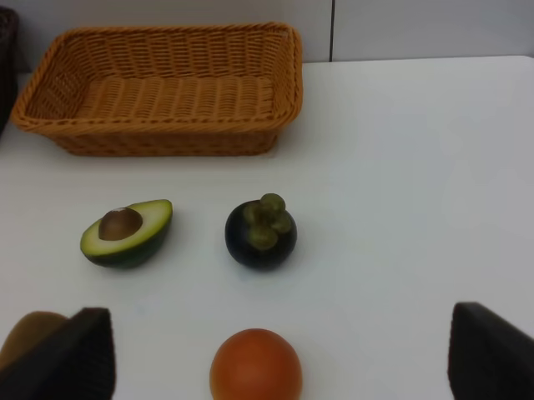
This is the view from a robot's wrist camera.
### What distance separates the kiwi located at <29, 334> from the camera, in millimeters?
364 millimeters

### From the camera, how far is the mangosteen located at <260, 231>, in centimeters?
41.3 centimeters

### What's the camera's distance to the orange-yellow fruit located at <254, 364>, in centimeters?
33.3 centimeters

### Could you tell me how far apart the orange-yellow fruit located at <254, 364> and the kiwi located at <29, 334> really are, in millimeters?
165 millimeters

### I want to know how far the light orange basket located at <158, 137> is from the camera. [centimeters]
52.9 centimeters

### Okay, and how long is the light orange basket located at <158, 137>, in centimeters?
30.2 centimeters

